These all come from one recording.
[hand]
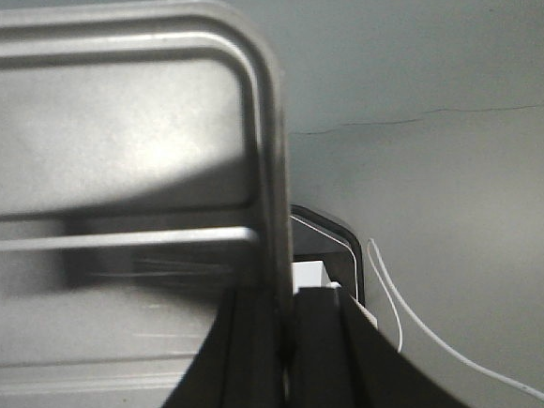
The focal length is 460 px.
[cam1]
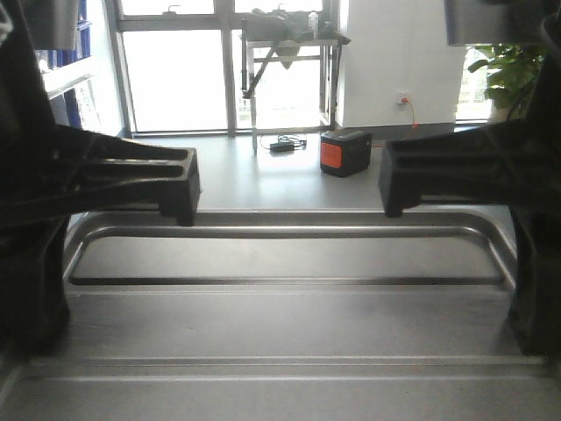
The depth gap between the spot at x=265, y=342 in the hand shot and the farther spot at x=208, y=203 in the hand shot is 3.8 cm.
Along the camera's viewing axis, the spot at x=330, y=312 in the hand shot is 10.7 cm out.
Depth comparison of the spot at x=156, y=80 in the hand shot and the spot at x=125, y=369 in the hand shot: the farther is the spot at x=125, y=369 in the hand shot.
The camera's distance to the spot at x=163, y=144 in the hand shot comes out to 12.9 cm.
